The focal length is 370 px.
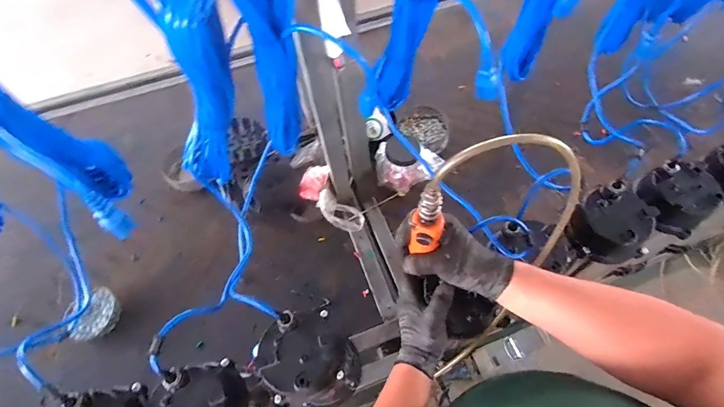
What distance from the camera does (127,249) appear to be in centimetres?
92.4

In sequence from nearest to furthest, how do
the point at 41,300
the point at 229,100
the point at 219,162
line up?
the point at 229,100, the point at 219,162, the point at 41,300

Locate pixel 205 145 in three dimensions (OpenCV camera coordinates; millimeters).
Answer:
(-237, -88, 571)

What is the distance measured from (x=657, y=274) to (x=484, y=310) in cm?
151.8

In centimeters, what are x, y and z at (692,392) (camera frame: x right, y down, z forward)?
(33.2, 18.9, 35.7)

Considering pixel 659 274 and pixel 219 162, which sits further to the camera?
pixel 659 274

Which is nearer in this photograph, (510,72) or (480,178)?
(510,72)

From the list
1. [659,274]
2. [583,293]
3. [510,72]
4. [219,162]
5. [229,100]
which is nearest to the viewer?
[583,293]

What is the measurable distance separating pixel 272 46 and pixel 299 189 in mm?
501

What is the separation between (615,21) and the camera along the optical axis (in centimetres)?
69.2

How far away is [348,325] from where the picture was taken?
875mm

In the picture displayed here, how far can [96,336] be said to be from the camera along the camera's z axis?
0.785 metres

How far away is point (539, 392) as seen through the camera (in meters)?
0.425

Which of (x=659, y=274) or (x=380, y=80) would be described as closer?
(x=380, y=80)

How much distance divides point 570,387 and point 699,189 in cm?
45.2

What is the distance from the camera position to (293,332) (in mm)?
546

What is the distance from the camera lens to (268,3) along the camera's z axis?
41.0 cm

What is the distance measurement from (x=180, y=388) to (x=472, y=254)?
1.437ft

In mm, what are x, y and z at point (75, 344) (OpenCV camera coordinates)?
(-592, 292, 791)

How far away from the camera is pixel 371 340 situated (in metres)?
0.858

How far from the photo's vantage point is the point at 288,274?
2.868ft

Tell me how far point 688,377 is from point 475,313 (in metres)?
0.243

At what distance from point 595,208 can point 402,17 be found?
1.428 feet
